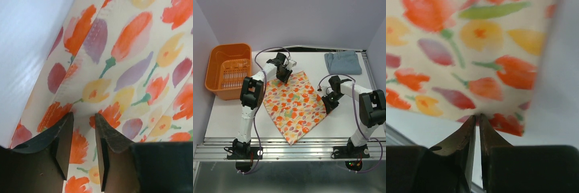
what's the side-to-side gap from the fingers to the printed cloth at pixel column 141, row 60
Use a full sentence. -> The off-center distance of the printed cloth at pixel column 141, row 60 from the gripper centerline is 5.0 cm right.
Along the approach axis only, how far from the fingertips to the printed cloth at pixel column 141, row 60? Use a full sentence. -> The gripper's remaining advance to be level with the printed cloth at pixel column 141, row 60 is 2.7 cm.
